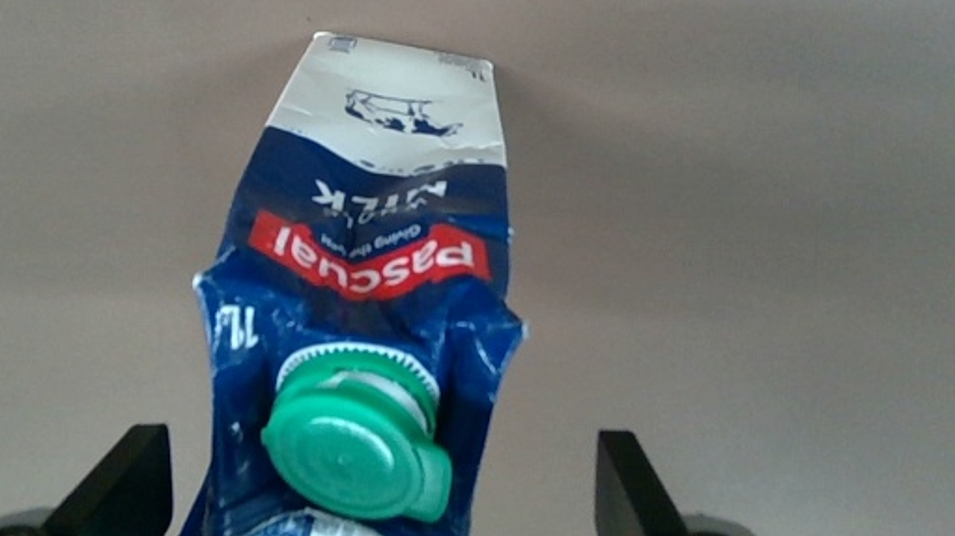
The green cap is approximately 3.0 centimeters in width.
